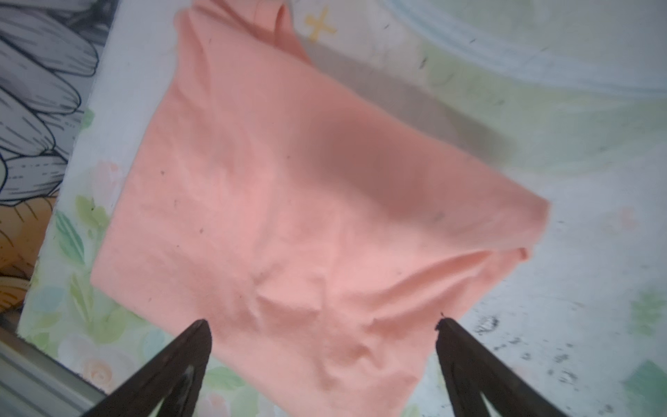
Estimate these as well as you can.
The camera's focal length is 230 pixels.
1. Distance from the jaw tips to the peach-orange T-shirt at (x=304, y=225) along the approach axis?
Roughly 7.2 cm.
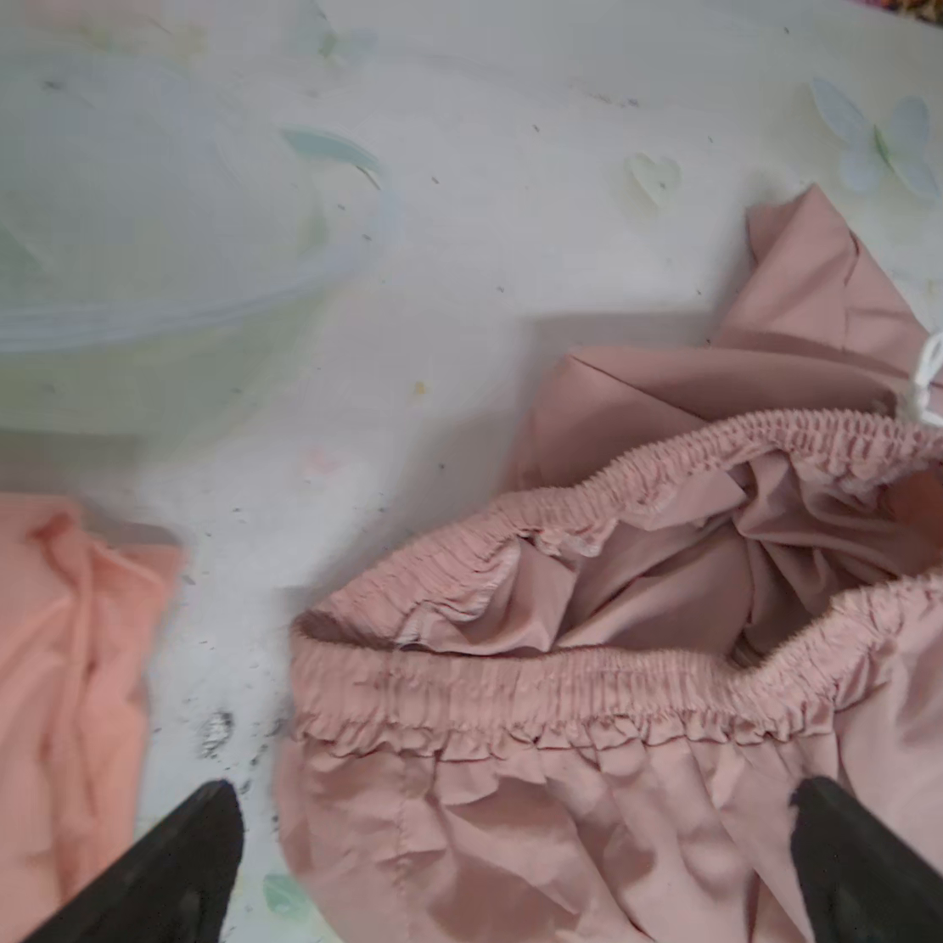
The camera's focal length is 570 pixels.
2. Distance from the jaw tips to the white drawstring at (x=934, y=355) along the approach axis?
Roughly 16.8 cm.
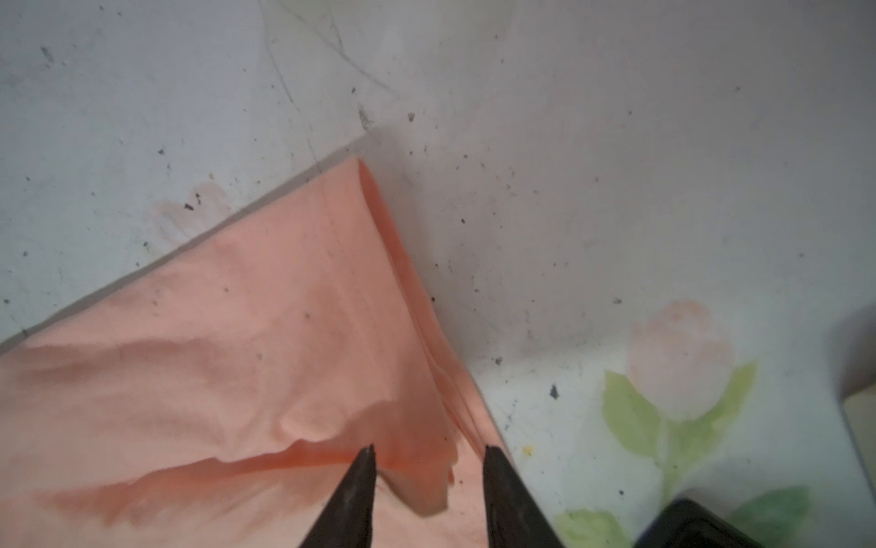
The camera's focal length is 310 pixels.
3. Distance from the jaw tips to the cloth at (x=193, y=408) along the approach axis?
Roughly 3.0 cm.
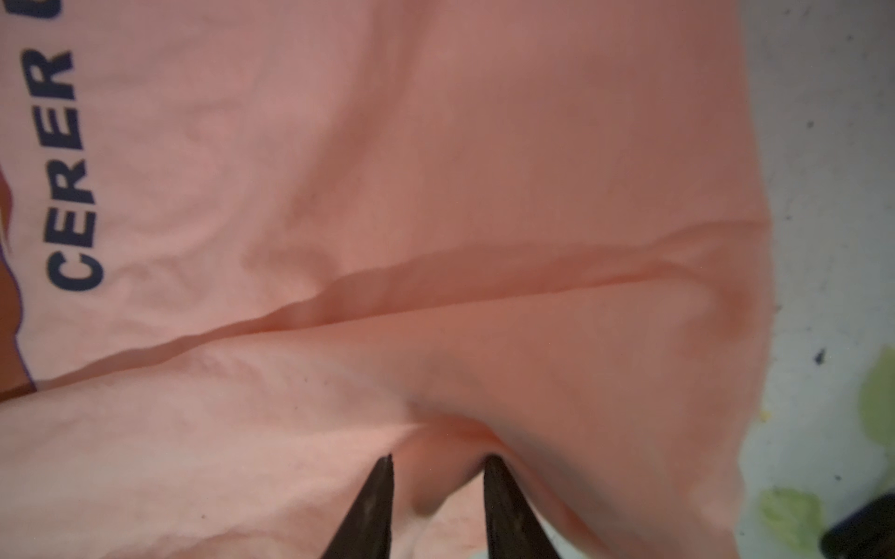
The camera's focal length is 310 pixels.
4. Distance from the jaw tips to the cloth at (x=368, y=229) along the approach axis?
Roughly 3.7 cm.
